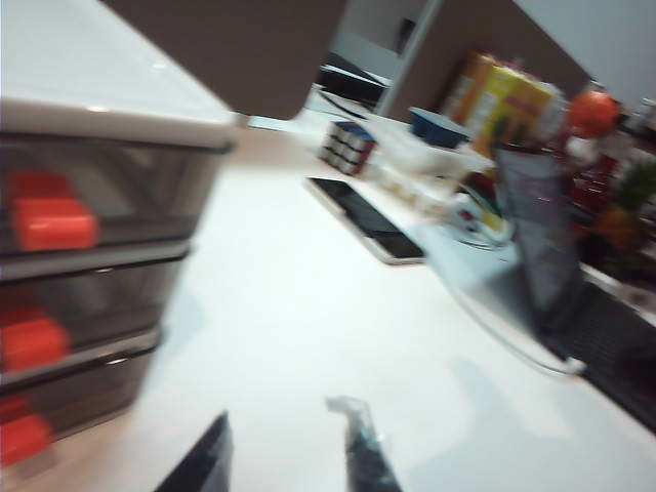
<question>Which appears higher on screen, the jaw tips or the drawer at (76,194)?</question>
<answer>the drawer at (76,194)</answer>
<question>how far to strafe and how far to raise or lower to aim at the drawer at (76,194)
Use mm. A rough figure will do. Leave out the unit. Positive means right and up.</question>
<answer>[-72, 23]</answer>
